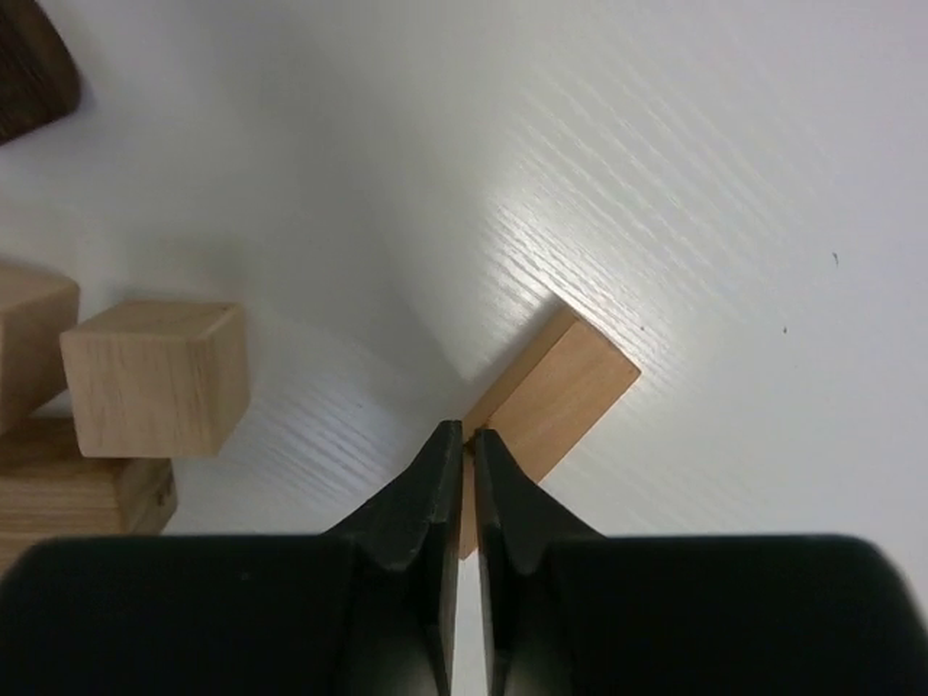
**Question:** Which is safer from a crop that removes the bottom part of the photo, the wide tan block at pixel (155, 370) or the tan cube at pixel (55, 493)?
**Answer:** The wide tan block.

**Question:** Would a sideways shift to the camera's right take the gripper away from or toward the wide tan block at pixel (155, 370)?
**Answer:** Away from.

